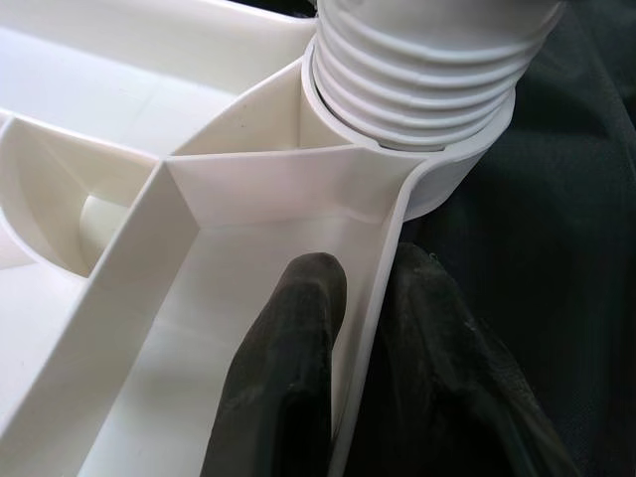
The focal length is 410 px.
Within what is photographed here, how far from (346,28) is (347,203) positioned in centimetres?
5.7

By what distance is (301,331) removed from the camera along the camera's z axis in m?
0.063

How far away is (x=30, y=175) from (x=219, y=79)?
80 millimetres

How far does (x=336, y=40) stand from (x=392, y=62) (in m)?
0.012

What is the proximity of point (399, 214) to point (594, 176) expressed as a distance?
0.299 ft

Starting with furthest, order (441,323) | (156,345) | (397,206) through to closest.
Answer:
(156,345) → (397,206) → (441,323)

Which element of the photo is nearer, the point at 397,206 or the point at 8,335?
the point at 397,206

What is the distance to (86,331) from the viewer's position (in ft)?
0.306

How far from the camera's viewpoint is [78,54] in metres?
0.172

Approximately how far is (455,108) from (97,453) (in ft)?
0.393

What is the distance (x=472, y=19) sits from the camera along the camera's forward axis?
2.59 inches

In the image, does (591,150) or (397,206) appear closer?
(397,206)

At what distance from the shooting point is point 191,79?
0.166m

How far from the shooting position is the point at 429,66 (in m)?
0.074

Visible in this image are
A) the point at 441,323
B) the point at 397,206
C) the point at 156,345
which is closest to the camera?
the point at 441,323

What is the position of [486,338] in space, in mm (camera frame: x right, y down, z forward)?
(26, 15, 63)

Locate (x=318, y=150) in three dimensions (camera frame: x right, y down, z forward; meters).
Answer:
(-0.001, -0.022, 0.103)

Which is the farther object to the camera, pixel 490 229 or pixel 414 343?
pixel 490 229

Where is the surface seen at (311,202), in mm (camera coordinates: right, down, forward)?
(-3, -11, 125)

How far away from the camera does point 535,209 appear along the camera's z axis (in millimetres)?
133

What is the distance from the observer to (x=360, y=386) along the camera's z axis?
75 millimetres

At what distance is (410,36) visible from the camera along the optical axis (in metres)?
0.070
